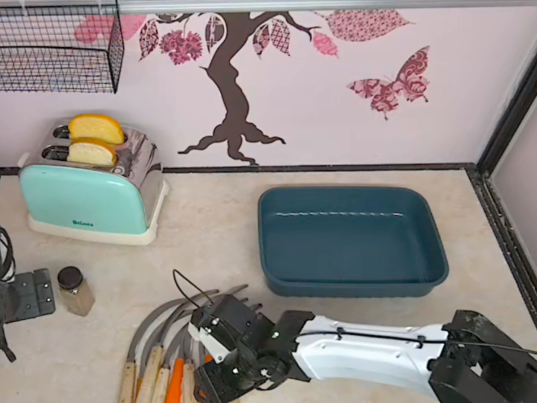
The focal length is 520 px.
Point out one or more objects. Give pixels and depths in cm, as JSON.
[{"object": "pale bread slice", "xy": [82, 152], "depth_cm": 99.6}, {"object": "yellow bread slice", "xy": [97, 127], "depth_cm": 102.7}, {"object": "black lid spice jar", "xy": [79, 300], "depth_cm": 95.7}]
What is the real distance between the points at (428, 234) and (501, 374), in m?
0.57
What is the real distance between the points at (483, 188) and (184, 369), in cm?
84.4
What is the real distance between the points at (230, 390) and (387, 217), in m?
0.57
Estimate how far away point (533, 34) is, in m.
1.03
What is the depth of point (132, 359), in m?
0.94
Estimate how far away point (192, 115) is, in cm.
118.8
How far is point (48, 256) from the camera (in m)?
1.10
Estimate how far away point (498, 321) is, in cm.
98.4
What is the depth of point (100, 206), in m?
1.02
